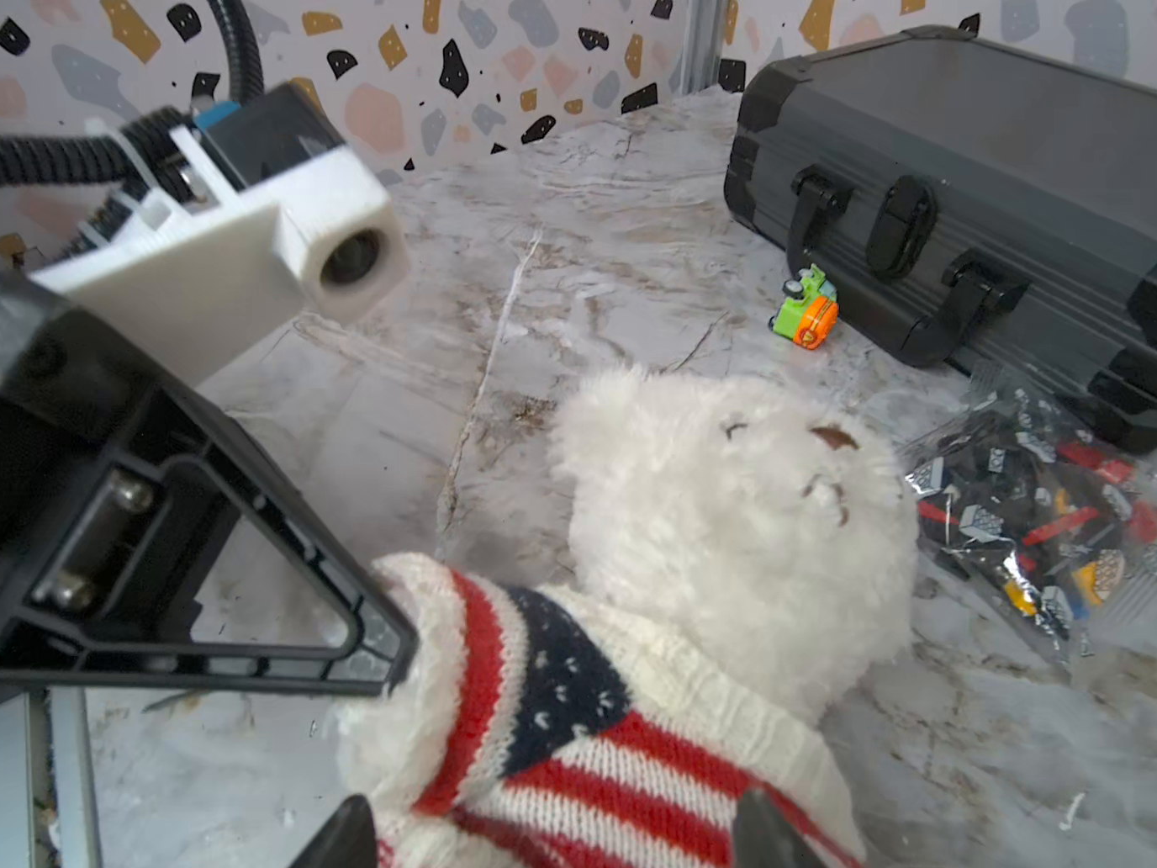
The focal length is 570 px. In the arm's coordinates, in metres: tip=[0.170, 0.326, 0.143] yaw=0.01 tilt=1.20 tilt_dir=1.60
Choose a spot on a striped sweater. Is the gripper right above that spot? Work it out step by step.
Striped sweater: pixel (554, 811)
Going straight down, the gripper lands at: (555, 866)
Gap right in the image ~ 0.000 m
Gap up in the image ~ 0.009 m
Image right, in the arm's axes = (cos(yaw), sin(yaw)) = (cos(0.01), sin(0.01)) = (1.000, 0.010)
Image up, in the arm's axes = (-sin(yaw), cos(yaw)) = (-0.010, 1.000)
Move = gap right * image right + gap up * image up = 0.000 * (1.000, 0.010) + 0.009 * (-0.010, 1.000) = (0.000, 0.009) m
Target = tip + move = (0.170, 0.326) + (0.000, 0.009) = (0.170, 0.335) m
Distance to move = sqrt(0.000**2 + 0.009**2) = 0.009 m
Lined up (within 0.02 m)? 0.009 < 0.02, so yes
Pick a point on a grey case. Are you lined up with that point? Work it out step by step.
Grey case: pixel (1059, 222)
Going straight down, the gripper lands at: (555, 866)
Gap right in the image ~ 0.252 m
Gap up in the image ~ 0.256 m
Image right, in the arm's axes = (cos(yaw), sin(yaw)) = (cos(0.01), sin(0.01)) = (1.000, 0.010)
Image up, in the arm's axes = (-sin(yaw), cos(yaw)) = (-0.010, 1.000)
Move = gap right * image right + gap up * image up = 0.252 * (1.000, 0.010) + 0.256 * (-0.010, 1.000) = (0.249, 0.259) m
Target = tip + move = (0.170, 0.326) + (0.249, 0.259) = (0.419, 0.585) m
Distance to move = sqrt(0.249**2 + 0.259**2) = 0.359 m
Lined up (within 0.02 m)? 0.359 >= 0.02, so no
